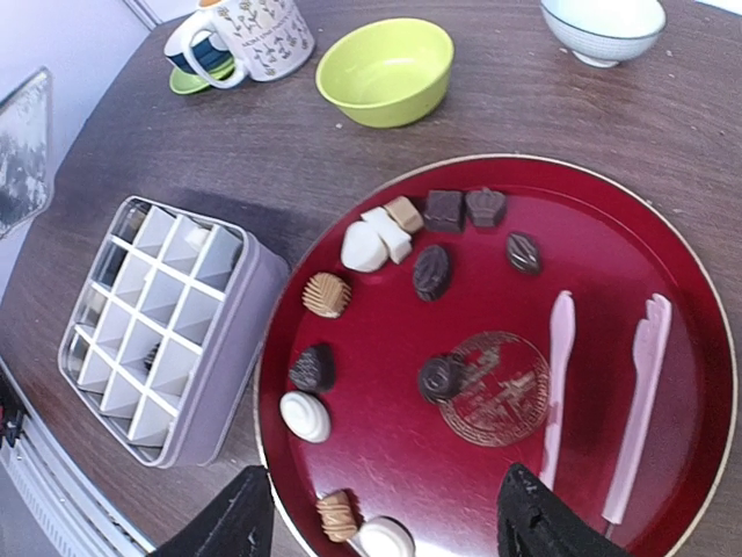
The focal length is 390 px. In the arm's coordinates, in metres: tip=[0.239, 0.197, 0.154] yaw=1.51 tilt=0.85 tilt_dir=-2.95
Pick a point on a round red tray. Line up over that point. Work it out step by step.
Round red tray: at (410, 467)
Where the gripper would land: (451, 455)
Error right in the image: about -0.025 m
Error up in the image: about -0.007 m
Image right, in the arm's axes = (cos(yaw), sin(yaw)) = (cos(1.51), sin(1.51)) = (0.061, 0.998)
Image up, in the arm's axes = (-sin(yaw), cos(yaw)) = (-0.998, 0.061)
Move = error right * image right + error up * image up = -0.025 * (0.061, 0.998) + (-0.007) * (-0.998, 0.061) = (0.005, -0.025) m
Goal = tip + move = (0.239, 0.197) + (0.005, -0.025) = (0.244, 0.172) m
Length of the move = sqrt(0.005^2 + (-0.025)^2) = 0.025 m
Lined up before the move (within 0.02 m)? 0.025 >= 0.02, so no
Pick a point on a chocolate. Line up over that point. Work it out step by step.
Chocolate: at (434, 272)
Where the gripper would land: (451, 455)
Error right in the image: about -0.001 m
Error up in the image: about 0.111 m
Image right, in the arm's axes = (cos(yaw), sin(yaw)) = (cos(1.51), sin(1.51)) = (0.061, 0.998)
Image up, in the arm's axes = (-sin(yaw), cos(yaw)) = (-0.998, 0.061)
Move = error right * image right + error up * image up = -0.001 * (0.061, 0.998) + 0.111 * (-0.998, 0.061) = (-0.111, 0.006) m
Goal = tip + move = (0.239, 0.197) + (-0.111, 0.006) = (0.128, 0.203) m
Length of the move = sqrt((-0.111)^2 + 0.006^2) = 0.111 m
Lined up before the move (within 0.02 m)? 0.111 >= 0.02, so no
